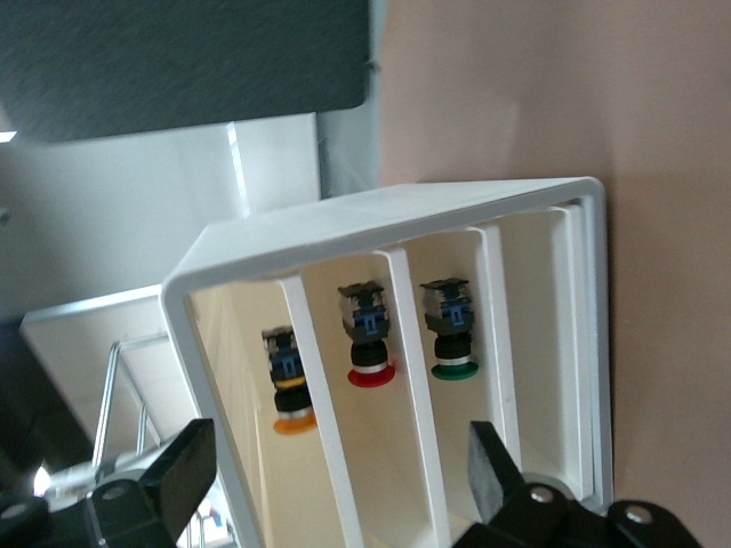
depth reading for the red-capped button @ x=369, y=337: 13.3 inches
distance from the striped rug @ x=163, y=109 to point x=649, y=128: Not in this picture
point x=660, y=499 depth from viewpoint: 12.6 inches
point x=708, y=140 distance to camera: 9.4 inches
